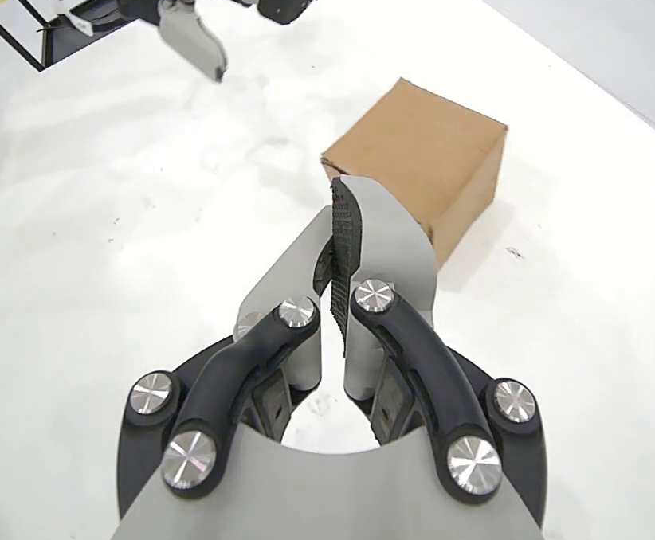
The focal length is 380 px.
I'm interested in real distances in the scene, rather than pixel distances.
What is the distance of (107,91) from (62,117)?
2.56 inches

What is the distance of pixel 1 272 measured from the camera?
0.393 meters

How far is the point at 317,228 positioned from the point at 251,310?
35 mm

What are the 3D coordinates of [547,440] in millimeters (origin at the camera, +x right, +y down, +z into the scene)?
(121, 97, 224)

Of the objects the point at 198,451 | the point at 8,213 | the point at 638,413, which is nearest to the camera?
the point at 198,451

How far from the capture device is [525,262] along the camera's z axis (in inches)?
10.21

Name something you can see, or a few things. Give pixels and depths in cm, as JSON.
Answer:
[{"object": "carton", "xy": [421, 153], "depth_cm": 22.1}]

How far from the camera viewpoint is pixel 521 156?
0.939ft

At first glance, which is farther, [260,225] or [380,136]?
[260,225]

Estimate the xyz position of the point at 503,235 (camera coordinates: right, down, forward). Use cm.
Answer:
(12.1, -2.2, 27.0)

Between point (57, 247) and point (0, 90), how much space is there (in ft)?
7.806

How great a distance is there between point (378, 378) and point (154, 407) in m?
0.046

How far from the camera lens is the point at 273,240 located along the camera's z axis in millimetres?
320

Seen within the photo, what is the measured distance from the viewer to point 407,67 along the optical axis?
35.1cm

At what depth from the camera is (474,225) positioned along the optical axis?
0.913 feet

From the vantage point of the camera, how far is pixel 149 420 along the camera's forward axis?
2.94 inches

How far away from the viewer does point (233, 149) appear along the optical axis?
370 mm

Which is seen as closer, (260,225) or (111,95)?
(260,225)
